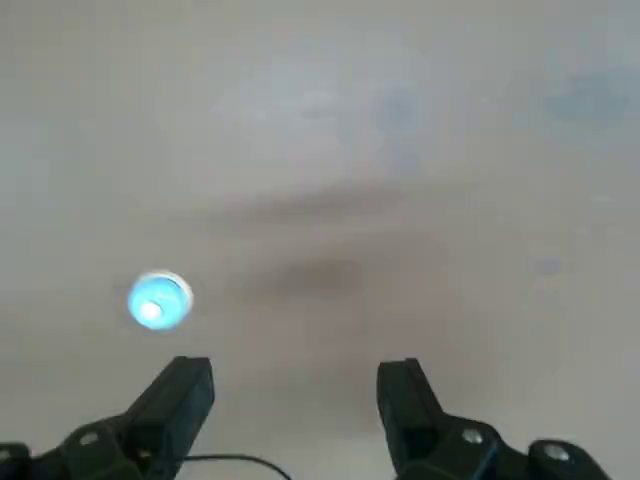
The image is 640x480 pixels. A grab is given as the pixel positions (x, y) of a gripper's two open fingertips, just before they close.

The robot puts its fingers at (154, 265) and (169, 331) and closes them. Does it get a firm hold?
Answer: Yes

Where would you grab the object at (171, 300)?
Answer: [[131, 273], [191, 321]]

